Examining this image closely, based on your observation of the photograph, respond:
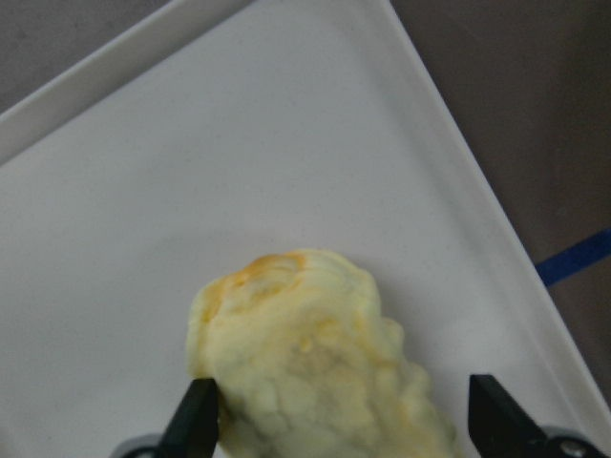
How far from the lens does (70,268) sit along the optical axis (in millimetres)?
171

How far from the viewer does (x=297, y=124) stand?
0.162 meters

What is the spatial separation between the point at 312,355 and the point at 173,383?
7.6 centimetres

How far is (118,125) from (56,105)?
0.024 metres

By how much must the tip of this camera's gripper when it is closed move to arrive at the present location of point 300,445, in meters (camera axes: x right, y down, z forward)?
(-0.014, 0.006, -0.030)

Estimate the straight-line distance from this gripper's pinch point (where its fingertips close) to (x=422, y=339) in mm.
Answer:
37

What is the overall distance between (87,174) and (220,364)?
90mm

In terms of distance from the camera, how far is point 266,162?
6.45 inches

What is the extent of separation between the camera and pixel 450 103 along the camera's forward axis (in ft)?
0.527

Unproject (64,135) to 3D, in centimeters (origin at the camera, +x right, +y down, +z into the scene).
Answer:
(-9.1, -3.5, 16.5)

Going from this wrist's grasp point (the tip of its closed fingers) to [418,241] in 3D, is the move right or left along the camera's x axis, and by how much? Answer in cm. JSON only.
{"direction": "right", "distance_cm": 3.0}

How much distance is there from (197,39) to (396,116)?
7.7 centimetres

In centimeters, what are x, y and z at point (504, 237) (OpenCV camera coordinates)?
(7.1, 0.3, 16.1)

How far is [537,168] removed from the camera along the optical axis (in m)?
0.163

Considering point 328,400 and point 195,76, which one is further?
point 195,76

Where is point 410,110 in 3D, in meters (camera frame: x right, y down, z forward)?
(0.037, -0.042, 0.158)

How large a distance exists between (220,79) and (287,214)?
0.055 meters

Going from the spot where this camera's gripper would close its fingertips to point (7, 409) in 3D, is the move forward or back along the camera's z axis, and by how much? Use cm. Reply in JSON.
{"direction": "forward", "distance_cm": 2.0}

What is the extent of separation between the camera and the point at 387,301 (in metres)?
0.169

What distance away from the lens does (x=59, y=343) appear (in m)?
0.175

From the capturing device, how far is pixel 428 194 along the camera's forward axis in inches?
6.42

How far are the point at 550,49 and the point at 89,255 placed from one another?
186 millimetres

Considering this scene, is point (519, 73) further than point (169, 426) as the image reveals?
Yes

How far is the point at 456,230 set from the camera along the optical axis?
16.4 centimetres

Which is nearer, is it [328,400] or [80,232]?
[328,400]
